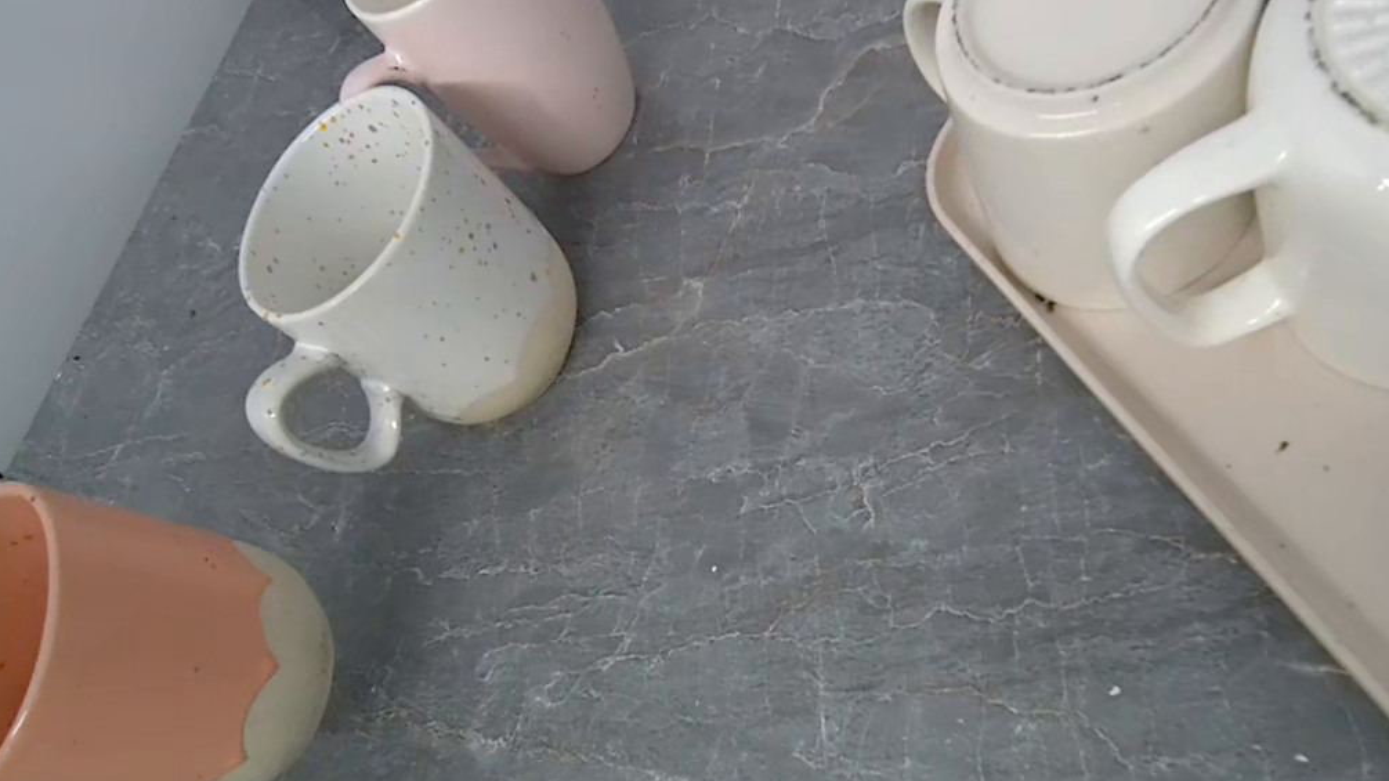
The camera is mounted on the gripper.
Would the small white mug at (398,261) be narrow enough for fingers opened to 260 mm? Answer: yes
Assuming the orange mug at (112,647) stays put, should the small white mug at (398,261) be carried down or up in the picture to reach it? Answer: down
which way does the orange mug at (112,647) need to move to get to the small white mug at (398,261)? left or right? Answer: right
